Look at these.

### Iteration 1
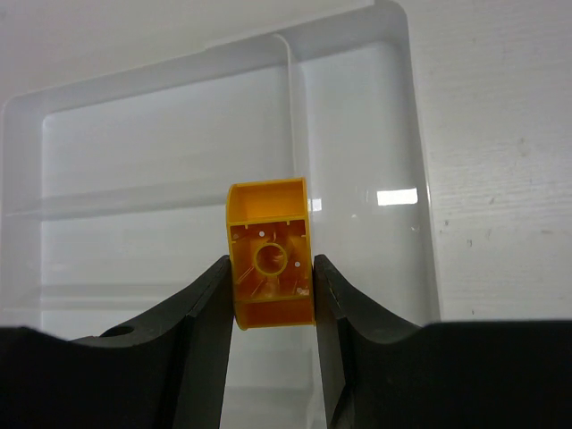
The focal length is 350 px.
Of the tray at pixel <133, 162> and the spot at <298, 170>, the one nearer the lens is the spot at <298, 170>.
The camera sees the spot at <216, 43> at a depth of 0.24 m.

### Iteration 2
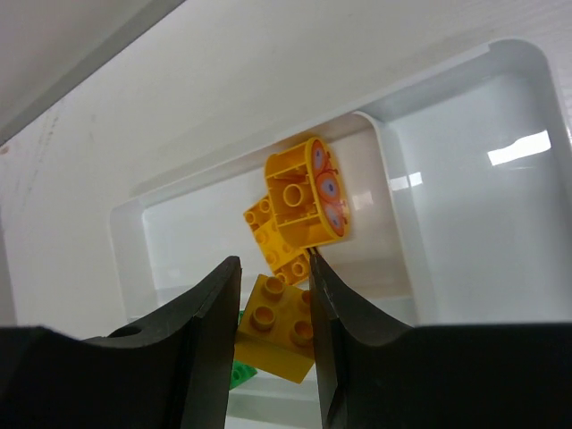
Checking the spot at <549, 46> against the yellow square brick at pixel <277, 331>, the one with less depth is the yellow square brick at pixel <277, 331>.
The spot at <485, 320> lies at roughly 0.19 m from the camera.
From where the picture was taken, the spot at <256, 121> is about 0.27 m away.

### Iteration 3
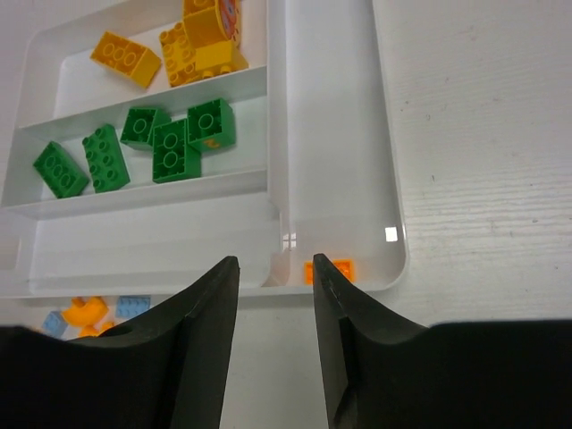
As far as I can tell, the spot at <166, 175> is 0.28 m from the camera.

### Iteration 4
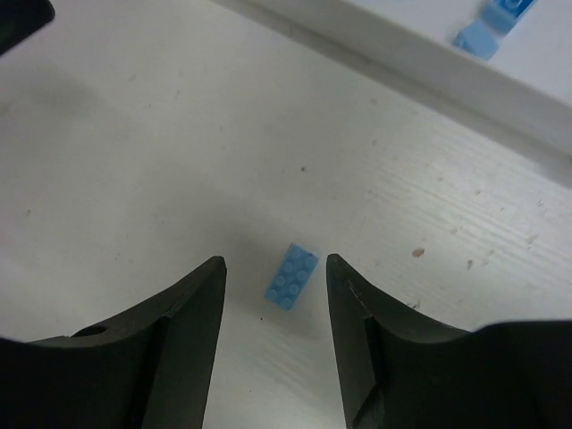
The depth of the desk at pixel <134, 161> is 0.19 m.
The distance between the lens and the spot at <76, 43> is 0.20 m.
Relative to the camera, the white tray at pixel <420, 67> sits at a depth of 0.17 m.
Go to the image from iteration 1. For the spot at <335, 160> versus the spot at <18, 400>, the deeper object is the spot at <335, 160>.
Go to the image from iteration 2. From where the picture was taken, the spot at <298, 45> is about 0.25 m away.
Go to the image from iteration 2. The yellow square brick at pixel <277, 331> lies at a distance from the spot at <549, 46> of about 0.18 m.
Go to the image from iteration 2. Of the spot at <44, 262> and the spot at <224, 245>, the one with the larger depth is the spot at <44, 262>.
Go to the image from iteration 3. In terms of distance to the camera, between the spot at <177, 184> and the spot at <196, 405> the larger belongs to the spot at <177, 184>.
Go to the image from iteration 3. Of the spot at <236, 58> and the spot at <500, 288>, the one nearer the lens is the spot at <500, 288>.
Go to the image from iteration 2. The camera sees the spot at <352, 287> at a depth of 0.23 m.
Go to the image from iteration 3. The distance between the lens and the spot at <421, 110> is 0.24 m.
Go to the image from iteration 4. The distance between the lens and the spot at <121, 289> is 0.19 m.
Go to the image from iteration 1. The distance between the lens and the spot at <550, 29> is 0.22 m.
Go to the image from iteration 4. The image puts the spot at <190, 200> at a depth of 0.19 m.
